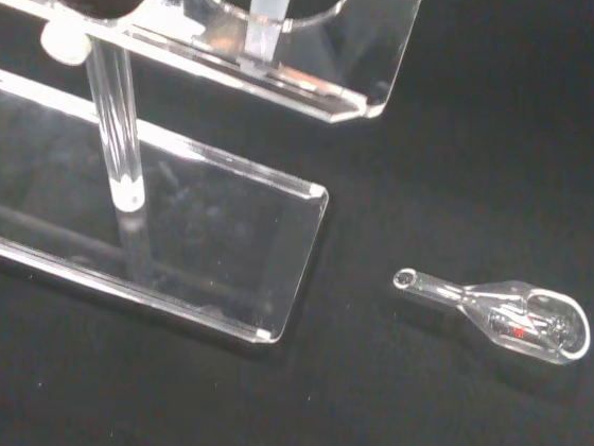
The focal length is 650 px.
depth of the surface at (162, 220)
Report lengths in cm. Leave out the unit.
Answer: 35.0
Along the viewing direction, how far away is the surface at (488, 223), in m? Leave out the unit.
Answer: 0.384
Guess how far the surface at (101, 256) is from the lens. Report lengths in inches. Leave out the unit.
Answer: 13.2
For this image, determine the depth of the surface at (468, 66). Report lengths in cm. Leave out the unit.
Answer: 43.7
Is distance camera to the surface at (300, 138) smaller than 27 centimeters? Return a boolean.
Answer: False
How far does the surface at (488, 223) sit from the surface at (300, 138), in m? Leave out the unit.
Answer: 0.123
